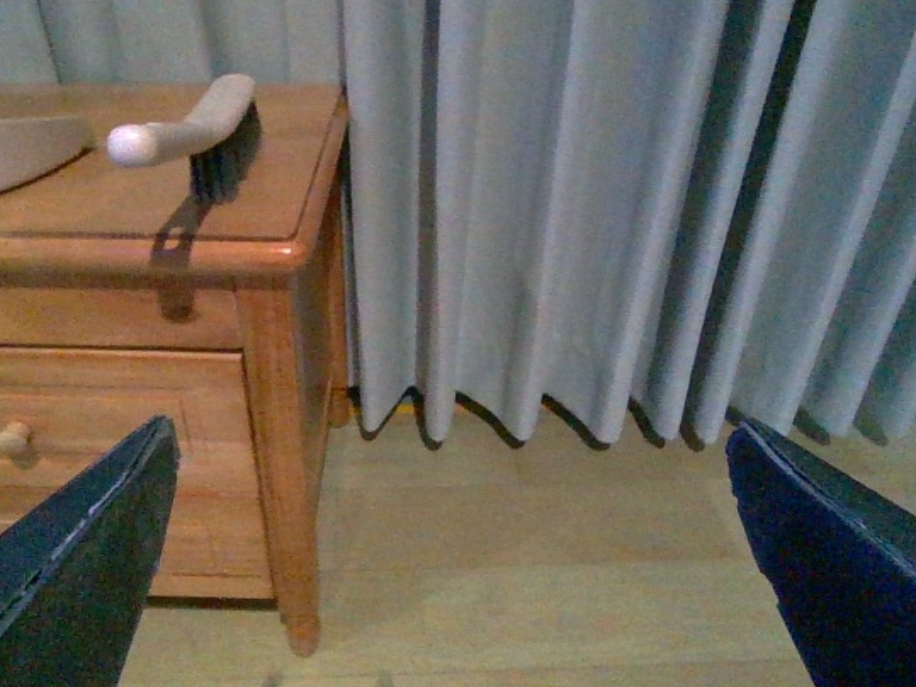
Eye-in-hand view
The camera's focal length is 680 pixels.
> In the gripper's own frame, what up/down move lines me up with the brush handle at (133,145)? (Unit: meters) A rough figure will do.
The up/down offset of the brush handle at (133,145) from the tool axis, in the gripper's own frame, is 0.04 meters down.
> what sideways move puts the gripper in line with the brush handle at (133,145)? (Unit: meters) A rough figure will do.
Roughly 0.15 meters to the left for the brush handle at (133,145).
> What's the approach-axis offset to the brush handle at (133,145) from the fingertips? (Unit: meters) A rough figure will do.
Estimated 0.27 meters.
